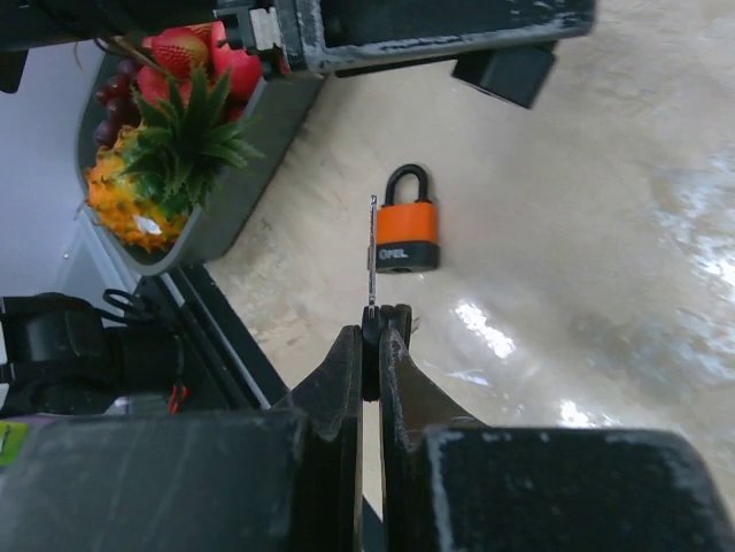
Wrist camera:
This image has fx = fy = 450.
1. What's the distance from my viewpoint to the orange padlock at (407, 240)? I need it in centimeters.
28.0 cm.
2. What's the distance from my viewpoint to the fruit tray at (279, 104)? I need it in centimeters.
32.9 cm.
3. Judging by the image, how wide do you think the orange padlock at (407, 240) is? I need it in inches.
1.5 in.
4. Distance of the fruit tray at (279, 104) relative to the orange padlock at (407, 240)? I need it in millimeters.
146 mm.
